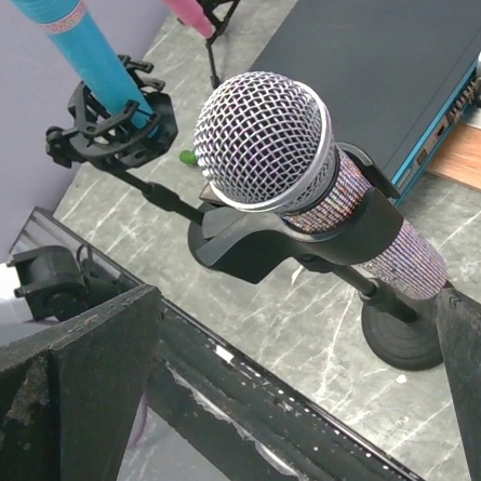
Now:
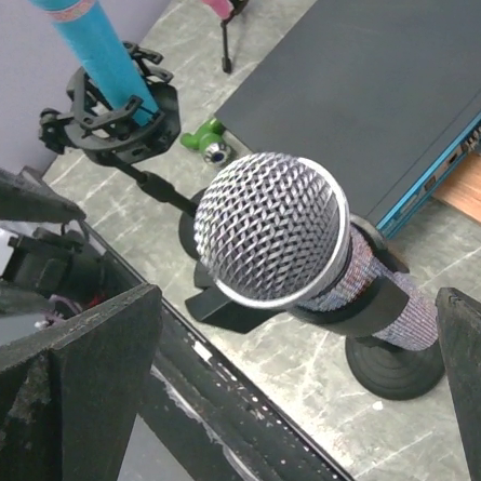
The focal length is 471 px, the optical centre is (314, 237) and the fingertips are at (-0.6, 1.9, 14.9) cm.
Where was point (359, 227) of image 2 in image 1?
[344, 152]
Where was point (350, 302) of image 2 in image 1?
[344, 216]
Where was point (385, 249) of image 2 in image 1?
[372, 166]
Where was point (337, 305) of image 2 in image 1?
[331, 221]
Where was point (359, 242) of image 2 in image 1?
[345, 157]
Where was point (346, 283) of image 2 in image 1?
[338, 193]
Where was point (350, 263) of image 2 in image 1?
[339, 173]
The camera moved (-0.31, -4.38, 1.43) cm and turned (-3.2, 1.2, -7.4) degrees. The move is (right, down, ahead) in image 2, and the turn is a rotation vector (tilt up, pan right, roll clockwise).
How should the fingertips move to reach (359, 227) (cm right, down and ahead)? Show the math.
Match in image 1: (344, 152)
Lens distortion: small
With the camera's turn undone = (344, 152) rotated by (3.2, -1.2, 7.4) degrees = (347, 129)
Disparity in y = 129 - 227 = -98 px
Pixels from centre = 129 - 237 = -108 px
Depth = (focal length * move down - pixels from centre * move ahead) / disparity = (471 * (-4.38) - (-108) * 1.43) / (-98) = (-2062.98 - (-154.44)) / (-98) = -1908.54 / (-98) = 19.5 cm
Right of the camera = (x - centre x) * depth / focal length = (359 - 314) * 19.5 / 471 = 1.9 cm
Down from the camera = (y - centre y) * depth / focal length = (227 - 237) * 19.5 / 471 = -0.4 cm
From the fingertips = (right, down, depth) - fingertips = (1.9, -0.4, 19.5) - (-0.6, 1.9, 14.9) = (2.5, -2.3, 4.6) cm
Between the fingers? no
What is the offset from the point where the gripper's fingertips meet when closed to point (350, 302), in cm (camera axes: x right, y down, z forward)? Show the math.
Match in image 1: (344, 216)
Lens distortion: small
With the camera's turn undone = (344, 216) rotated by (3.2, -1.2, 7.4) degrees = (338, 193)
Disparity in y = 193 - 302 = -109 px
Pixels from centre = 193 - 237 = -44 px
Depth = (focal length * move down - pixels from centre * move ahead) / disparity = (471 * (-4.38) - (-44) * 1.43) / (-109) = (-2062.98 - (-62.92)) / (-109) = -2000.06 / (-109) = 18.3 cm
Right of the camera = (x - centre x) * depth / focal length = (350 - 314) * 18.3 / 471 = 1.4 cm
Down from the camera = (y - centre y) * depth / focal length = (302 - 237) * 18.3 / 471 = 2.5 cm
From the fingertips = (right, down, depth) - fingertips = (1.4, 2.5, 18.3) - (-0.6, 1.9, 14.9) = (2.0, 0.6, 3.4) cm
Between the fingers? no
